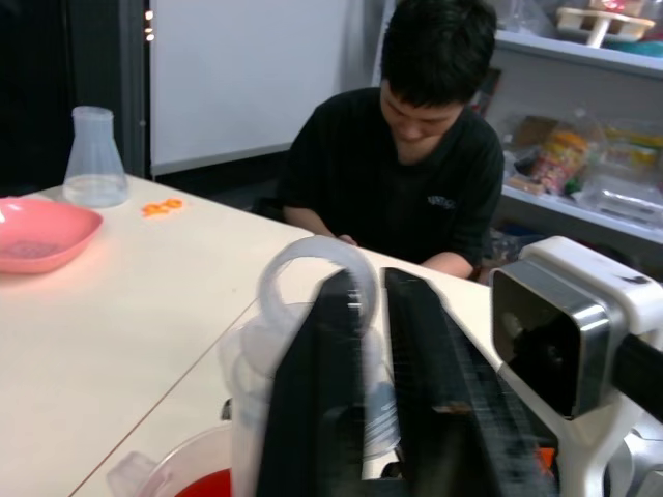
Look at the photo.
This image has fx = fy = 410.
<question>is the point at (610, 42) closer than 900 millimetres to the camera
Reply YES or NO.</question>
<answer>NO</answer>
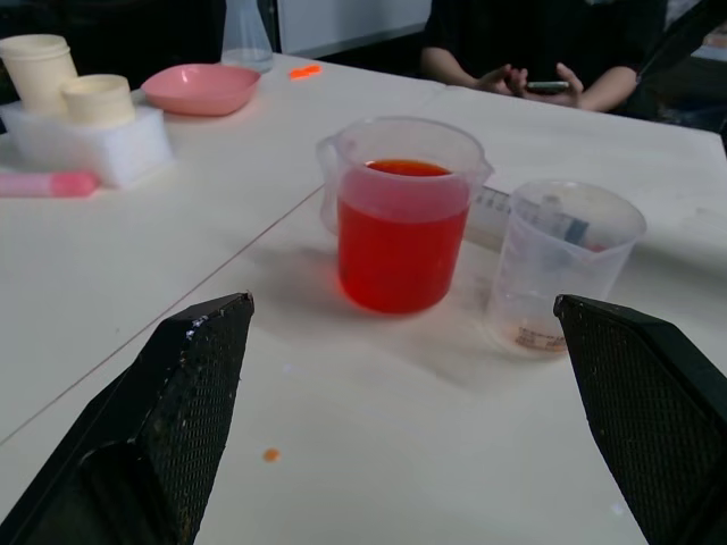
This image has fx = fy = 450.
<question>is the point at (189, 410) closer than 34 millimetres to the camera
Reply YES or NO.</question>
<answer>NO</answer>
